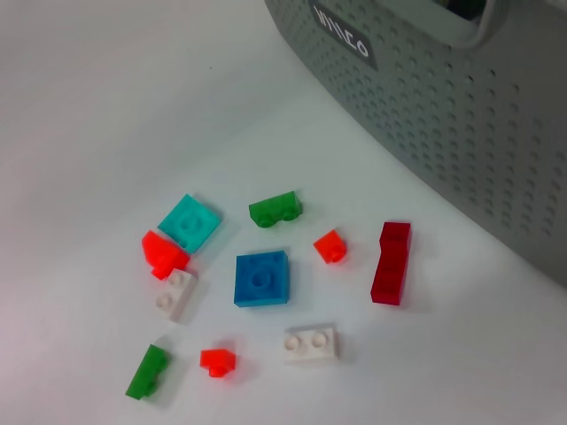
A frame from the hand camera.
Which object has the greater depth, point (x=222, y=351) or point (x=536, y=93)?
point (x=222, y=351)
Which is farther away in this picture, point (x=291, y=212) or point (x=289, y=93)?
point (x=289, y=93)
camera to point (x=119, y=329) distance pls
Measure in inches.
14
